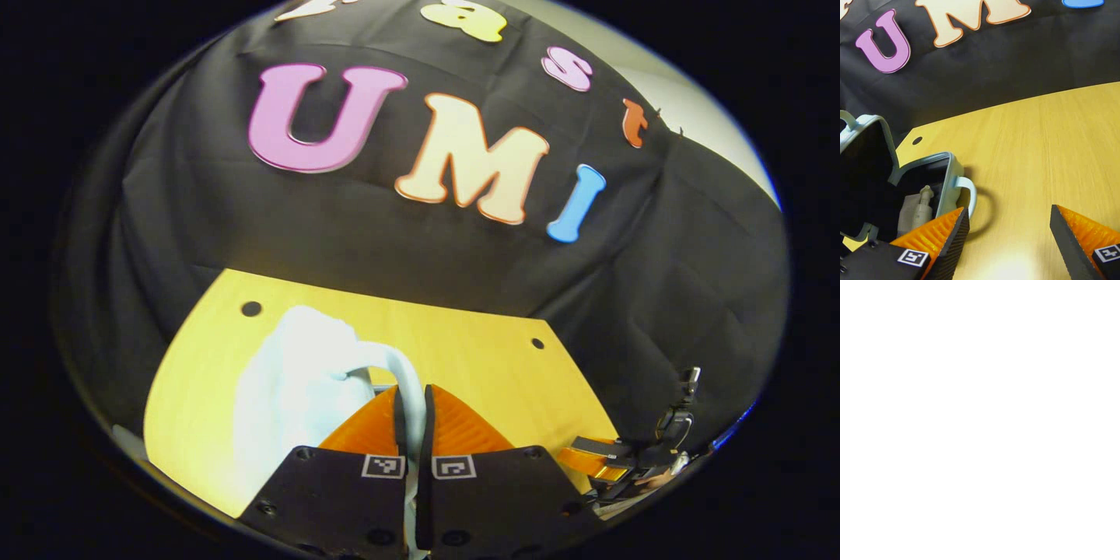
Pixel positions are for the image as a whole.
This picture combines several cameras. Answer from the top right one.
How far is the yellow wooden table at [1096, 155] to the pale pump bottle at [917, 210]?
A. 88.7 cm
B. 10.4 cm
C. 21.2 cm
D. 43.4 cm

D. 43.4 cm

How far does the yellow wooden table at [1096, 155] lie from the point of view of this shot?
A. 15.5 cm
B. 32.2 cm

B. 32.2 cm

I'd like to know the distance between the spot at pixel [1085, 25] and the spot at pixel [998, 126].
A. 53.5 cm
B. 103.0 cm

A. 53.5 cm

